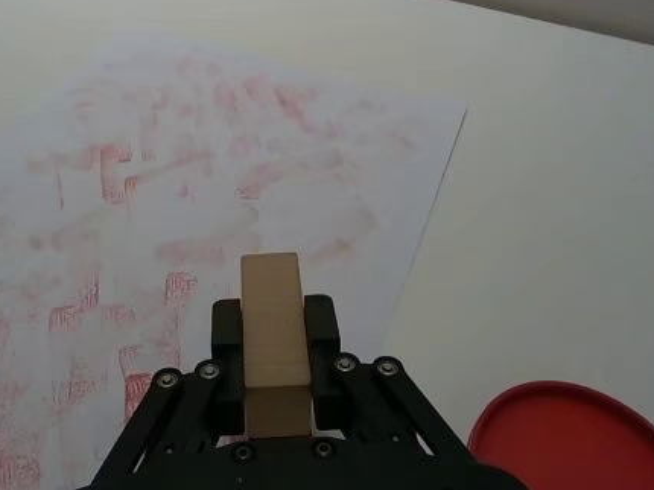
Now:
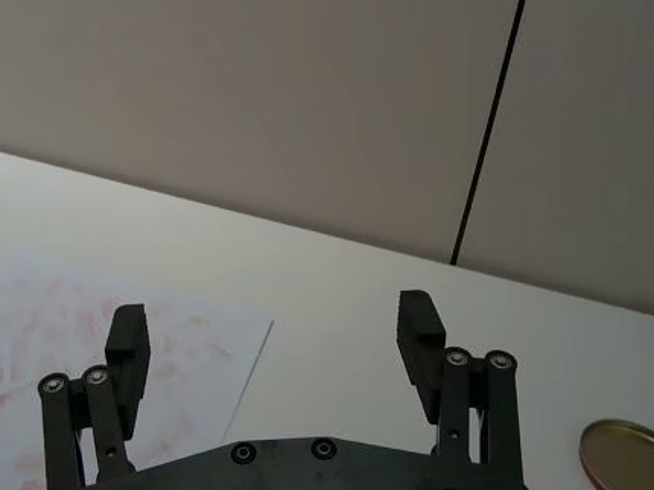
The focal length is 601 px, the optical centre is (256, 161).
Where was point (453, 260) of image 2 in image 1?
out of view
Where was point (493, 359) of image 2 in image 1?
on the gripper
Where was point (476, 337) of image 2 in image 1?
out of view
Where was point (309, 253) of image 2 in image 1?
[504, 36]
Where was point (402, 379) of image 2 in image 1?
out of view
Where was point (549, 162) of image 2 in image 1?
out of view
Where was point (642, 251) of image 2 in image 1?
out of view
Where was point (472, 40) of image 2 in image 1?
out of view
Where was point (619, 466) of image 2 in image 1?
out of view
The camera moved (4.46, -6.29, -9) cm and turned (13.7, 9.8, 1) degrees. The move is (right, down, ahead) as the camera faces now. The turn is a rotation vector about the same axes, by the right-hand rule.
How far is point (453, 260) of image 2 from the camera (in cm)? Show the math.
Match in image 1: out of view, so can't triangulate
Estimated depth: about 51.0 cm
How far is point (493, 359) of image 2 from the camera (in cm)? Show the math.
Match in image 1: it moves with the camera, so can't triangulate
Estimated depth: about 14.9 cm
